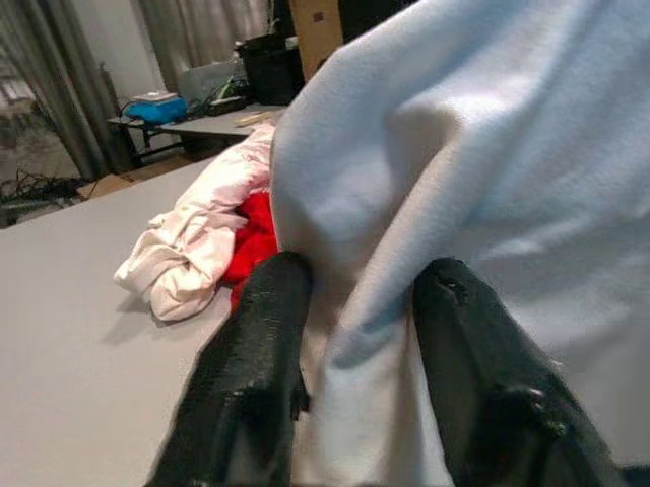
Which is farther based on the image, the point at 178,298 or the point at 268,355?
the point at 178,298

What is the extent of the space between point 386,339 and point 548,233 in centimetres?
4.6

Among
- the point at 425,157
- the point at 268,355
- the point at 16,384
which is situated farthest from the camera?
the point at 16,384

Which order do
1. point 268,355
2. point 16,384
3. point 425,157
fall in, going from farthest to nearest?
point 16,384 → point 425,157 → point 268,355

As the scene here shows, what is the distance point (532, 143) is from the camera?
3.34 inches

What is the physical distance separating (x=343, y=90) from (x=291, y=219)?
0.030 m

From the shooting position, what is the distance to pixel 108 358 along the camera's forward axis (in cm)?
34.5

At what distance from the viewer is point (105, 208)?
77.0 centimetres

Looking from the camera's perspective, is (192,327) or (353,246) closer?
(353,246)

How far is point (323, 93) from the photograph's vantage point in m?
0.083

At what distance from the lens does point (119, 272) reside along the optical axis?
38.4 centimetres

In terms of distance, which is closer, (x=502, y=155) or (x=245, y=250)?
(x=502, y=155)

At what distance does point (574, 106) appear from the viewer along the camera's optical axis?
84 mm

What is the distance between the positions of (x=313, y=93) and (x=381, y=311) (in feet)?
0.155

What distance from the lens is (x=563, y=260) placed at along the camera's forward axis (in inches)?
3.93

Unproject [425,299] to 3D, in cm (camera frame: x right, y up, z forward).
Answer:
(2.0, -1.1, 8.4)

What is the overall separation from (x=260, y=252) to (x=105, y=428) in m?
0.195

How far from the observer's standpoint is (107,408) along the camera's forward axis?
0.961 feet

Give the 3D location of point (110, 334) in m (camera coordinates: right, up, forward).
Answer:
(-0.202, -0.084, 0.377)

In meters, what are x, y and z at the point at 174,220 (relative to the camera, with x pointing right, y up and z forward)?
(-0.167, 0.025, 0.443)

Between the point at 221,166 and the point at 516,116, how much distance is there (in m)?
0.499

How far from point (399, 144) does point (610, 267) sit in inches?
2.50

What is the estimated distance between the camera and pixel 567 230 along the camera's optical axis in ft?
0.312
